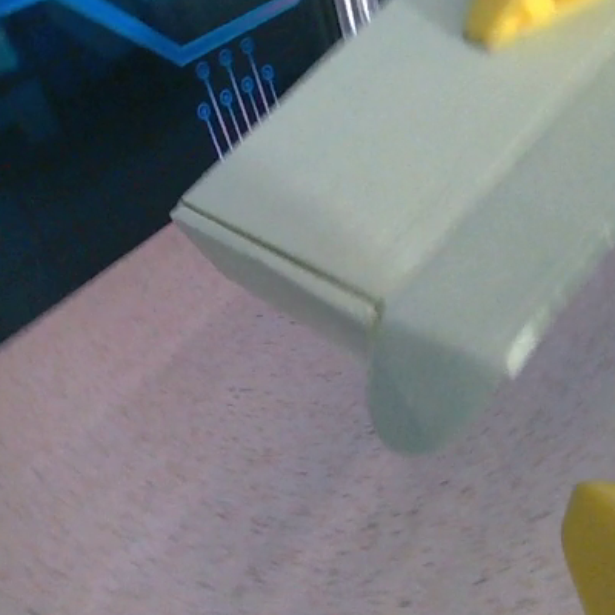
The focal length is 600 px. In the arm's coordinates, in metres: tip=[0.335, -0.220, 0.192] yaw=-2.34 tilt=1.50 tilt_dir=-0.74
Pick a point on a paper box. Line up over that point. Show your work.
Paper box: pixel (426, 186)
Where the gripper would land: below the image
Gap right in the image ≈ 0.048 m
Gap up in the image ≈ 0.102 m
Image right, in the arm's axes = (cos(yaw), sin(yaw)) = (cos(-2.34), sin(-2.34)) = (-0.696, -0.718)
Image up, in the arm's axes = (-sin(yaw), cos(yaw)) = (0.718, -0.696)
Move = gap right × image right + gap up × image up = 0.048 × (-0.696, -0.718) + 0.102 × (0.718, -0.696) = (0.040, -0.105) m
New position = tip + move = (0.335, -0.220) + (0.040, -0.105) = (0.375, -0.325) m
Length of the move = √(0.040² + (-0.105)²) = 0.112 m
Lined up already (within 0.02 m)? 0.112 ≥ 0.02, so no
